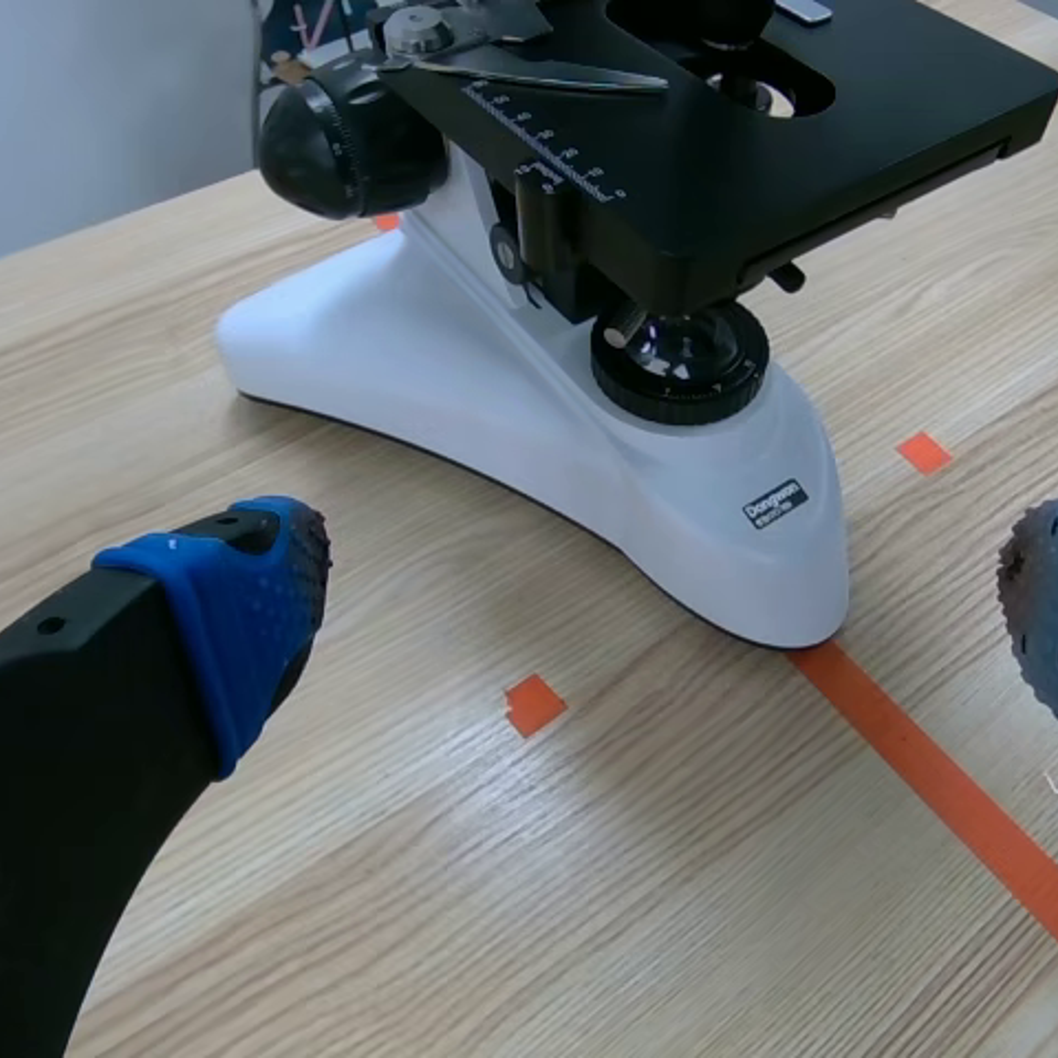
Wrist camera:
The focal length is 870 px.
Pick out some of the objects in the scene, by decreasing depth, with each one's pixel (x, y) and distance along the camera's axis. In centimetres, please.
1. orange tape square: [922, 450], 39.5 cm
2. orange tape strip: [532, 704], 31.9 cm

